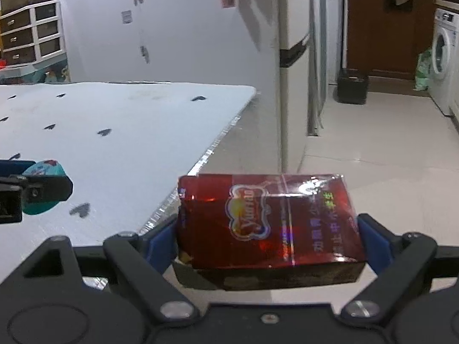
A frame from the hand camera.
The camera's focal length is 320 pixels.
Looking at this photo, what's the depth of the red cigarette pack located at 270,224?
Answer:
12.3 cm
